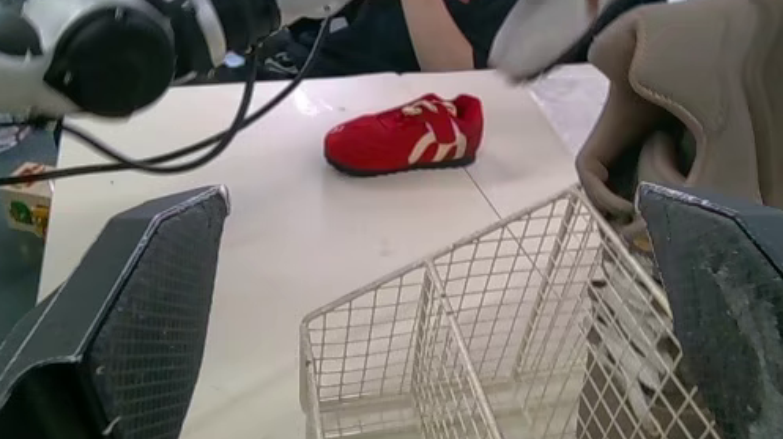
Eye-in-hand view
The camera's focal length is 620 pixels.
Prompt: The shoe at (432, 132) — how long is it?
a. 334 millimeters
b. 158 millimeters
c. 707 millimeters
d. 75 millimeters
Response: b

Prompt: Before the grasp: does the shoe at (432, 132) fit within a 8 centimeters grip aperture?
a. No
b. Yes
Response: b

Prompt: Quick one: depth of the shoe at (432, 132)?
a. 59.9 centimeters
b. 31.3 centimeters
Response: a

